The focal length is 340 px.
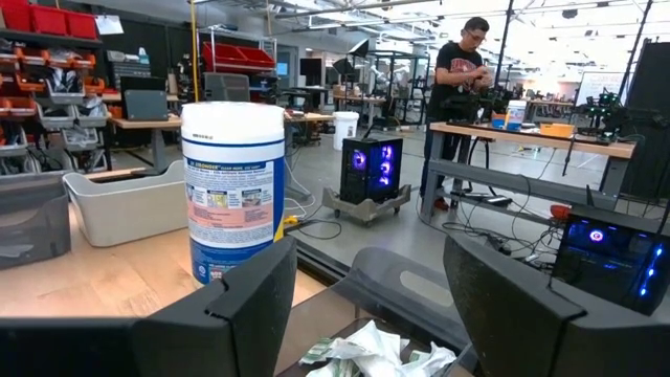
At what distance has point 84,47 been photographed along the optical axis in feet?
7.18

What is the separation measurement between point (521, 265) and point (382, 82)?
5110mm

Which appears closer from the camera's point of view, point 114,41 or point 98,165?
point 98,165

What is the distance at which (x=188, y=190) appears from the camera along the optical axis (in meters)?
0.36

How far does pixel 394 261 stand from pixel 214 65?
3.74 meters

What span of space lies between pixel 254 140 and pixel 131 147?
161.71 inches

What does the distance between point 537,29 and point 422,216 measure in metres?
3.54

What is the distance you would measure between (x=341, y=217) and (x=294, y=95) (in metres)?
2.52

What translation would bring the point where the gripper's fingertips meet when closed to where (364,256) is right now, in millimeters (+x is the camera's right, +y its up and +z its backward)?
(20, -51, -252)

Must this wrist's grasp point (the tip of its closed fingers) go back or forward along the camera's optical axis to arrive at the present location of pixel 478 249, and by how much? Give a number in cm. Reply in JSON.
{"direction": "back", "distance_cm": 1.8}

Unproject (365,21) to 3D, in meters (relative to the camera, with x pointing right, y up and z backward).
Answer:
(0.437, 2.422, -4.895)

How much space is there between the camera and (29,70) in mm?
2048

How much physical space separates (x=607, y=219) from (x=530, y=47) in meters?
3.91

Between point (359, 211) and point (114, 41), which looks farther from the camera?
point (114, 41)

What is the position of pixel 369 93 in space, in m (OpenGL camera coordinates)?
(0.475, 1.365, -4.849)

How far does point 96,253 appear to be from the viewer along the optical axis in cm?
47.1

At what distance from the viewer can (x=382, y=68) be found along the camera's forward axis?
4919 millimetres

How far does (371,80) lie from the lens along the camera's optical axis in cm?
484.3

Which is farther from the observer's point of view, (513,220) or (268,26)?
(268,26)

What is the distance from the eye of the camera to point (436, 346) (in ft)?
1.06

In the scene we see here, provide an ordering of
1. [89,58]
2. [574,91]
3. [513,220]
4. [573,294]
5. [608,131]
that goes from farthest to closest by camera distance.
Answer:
[574,91]
[513,220]
[89,58]
[608,131]
[573,294]

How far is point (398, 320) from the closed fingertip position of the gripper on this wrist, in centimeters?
27.4

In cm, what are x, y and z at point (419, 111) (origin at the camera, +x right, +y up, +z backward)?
(121.4, 113.8, -495.6)

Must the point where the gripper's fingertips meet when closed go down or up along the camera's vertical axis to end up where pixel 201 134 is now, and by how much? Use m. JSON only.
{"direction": "up", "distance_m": 0.073}

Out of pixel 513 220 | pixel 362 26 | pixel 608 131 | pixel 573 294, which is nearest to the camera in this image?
pixel 573 294

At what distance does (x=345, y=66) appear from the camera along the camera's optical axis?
475.8cm

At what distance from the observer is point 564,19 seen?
14.275 ft
